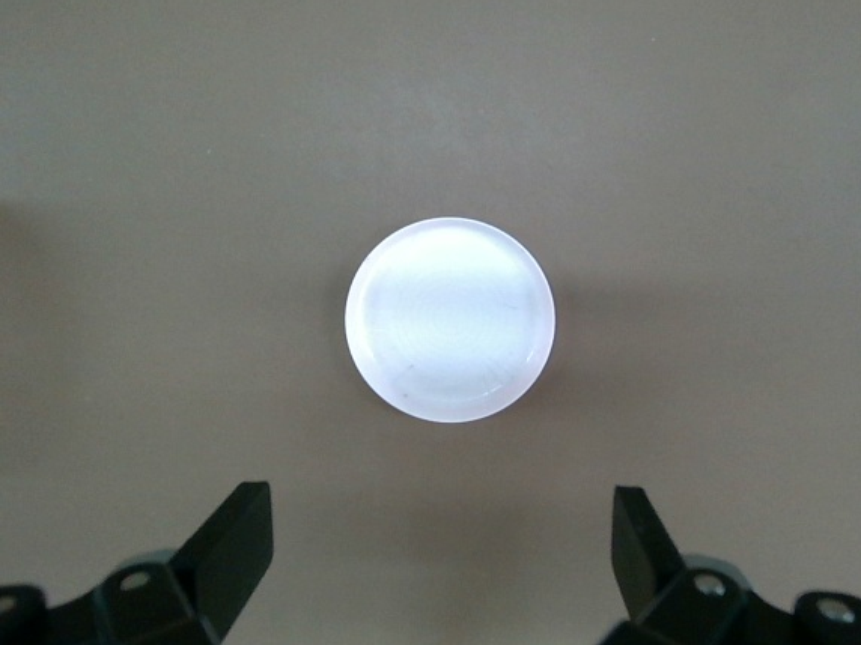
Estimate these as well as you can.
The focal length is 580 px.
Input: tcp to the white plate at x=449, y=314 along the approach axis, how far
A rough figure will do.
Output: 365 mm
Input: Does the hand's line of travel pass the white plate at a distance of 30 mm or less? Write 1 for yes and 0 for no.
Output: 1
